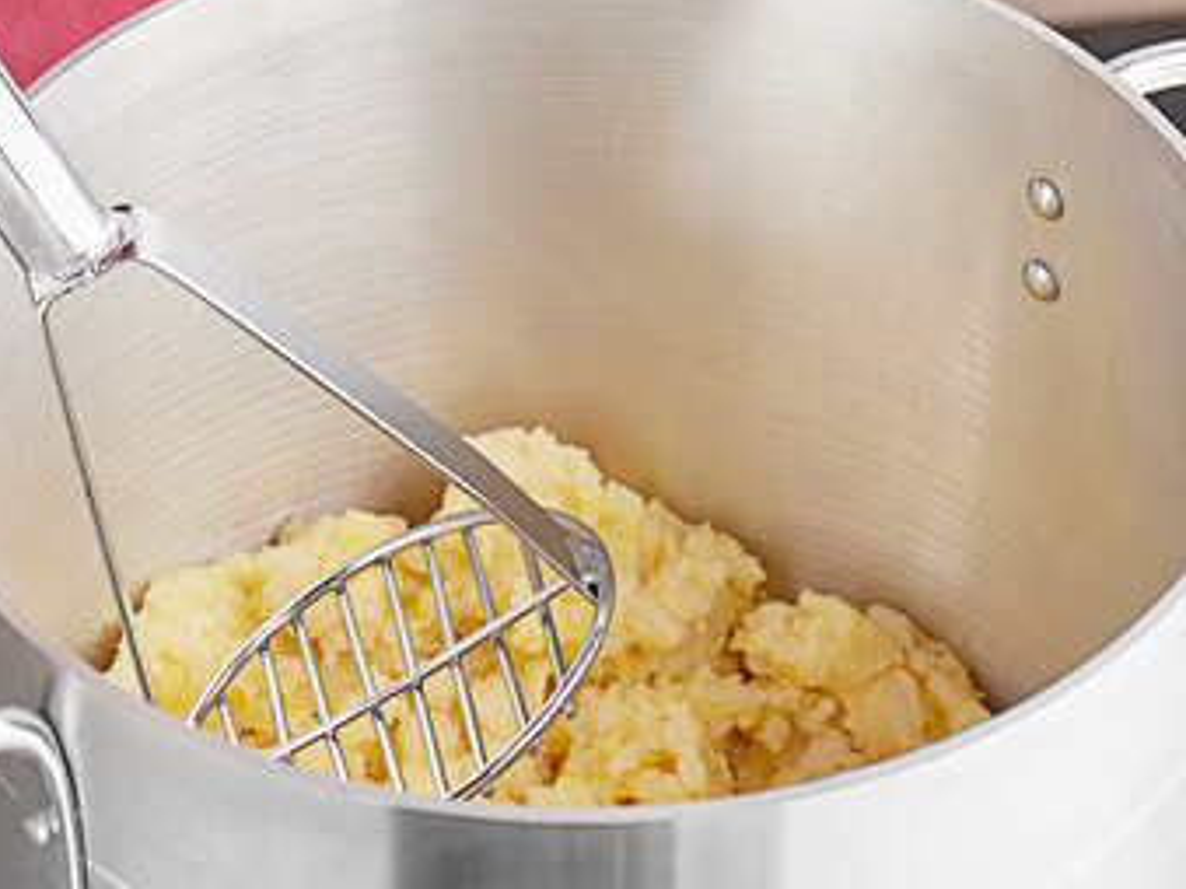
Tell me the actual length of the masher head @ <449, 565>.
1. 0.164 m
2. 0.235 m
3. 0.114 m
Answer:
1
